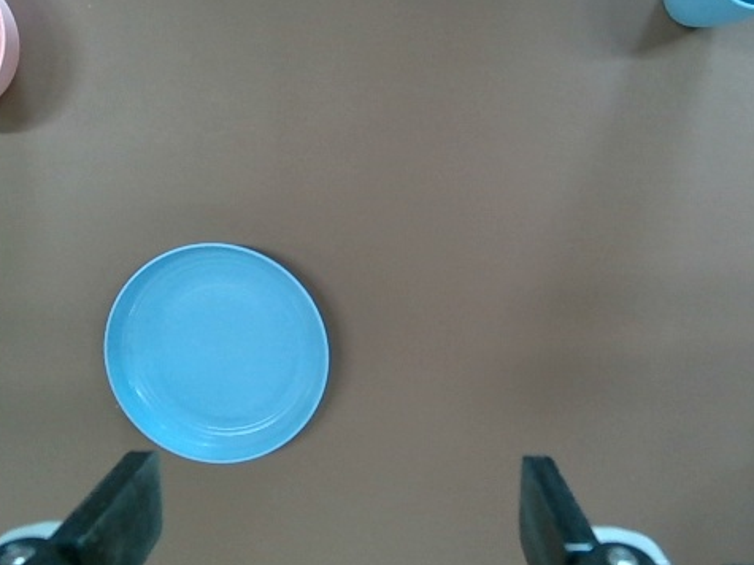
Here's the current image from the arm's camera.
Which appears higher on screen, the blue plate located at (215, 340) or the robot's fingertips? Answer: The blue plate located at (215, 340) is higher in the frame.
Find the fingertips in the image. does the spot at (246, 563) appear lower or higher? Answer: The spot at (246, 563) is lower in the image.
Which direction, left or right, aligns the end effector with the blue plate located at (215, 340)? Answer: Left, that's it.
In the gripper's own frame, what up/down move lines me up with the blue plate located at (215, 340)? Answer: Move 7.0 cm down.
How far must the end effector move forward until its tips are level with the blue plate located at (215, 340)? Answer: Something like 38.9 cm.
